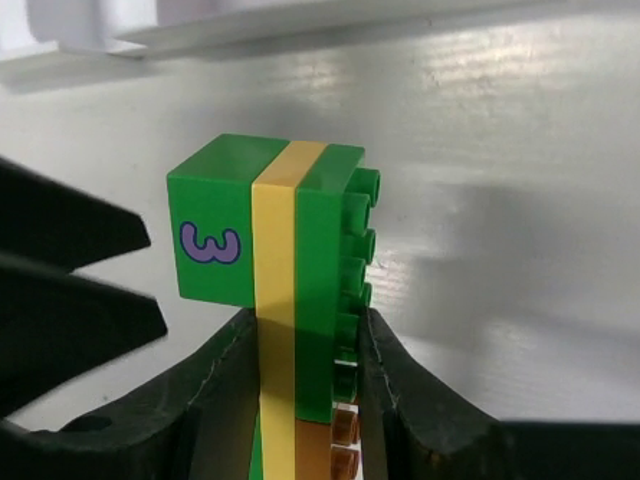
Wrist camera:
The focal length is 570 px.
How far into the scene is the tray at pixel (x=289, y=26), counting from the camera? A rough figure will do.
About 22 cm
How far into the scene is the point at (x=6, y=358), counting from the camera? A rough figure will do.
About 14 cm
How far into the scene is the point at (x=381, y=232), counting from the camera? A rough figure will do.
About 22 cm
